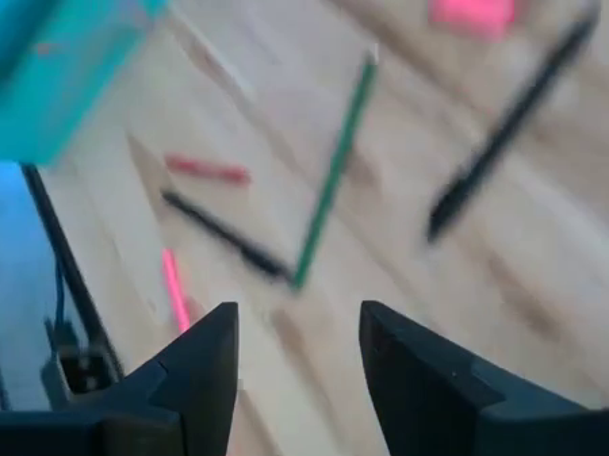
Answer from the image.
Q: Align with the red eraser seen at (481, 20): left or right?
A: Pretty sure it's right.
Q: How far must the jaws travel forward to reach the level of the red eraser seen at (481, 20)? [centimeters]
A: About 18.7 cm.
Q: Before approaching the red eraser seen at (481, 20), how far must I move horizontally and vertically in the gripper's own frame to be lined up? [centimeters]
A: You'd move 11.5 cm right and 8.9 cm up.
